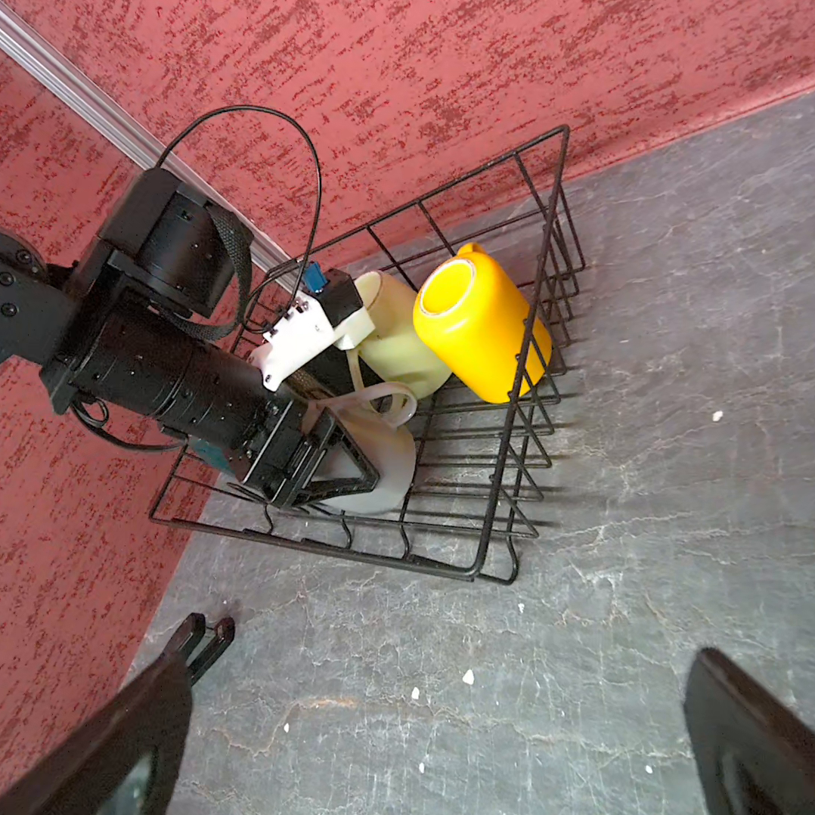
**From this photo, how wide is the glossy yellow mug @ column 472, row 307?**
3.6 in.

**how far away is the glossy yellow mug @ column 472, row 307 from the dish rack @ column 481, row 446**
5.5 in.

**Which is nearer to the camera, would you say: the glossy yellow mug @ column 472, row 307 or the dish rack @ column 481, row 446?**
The glossy yellow mug.

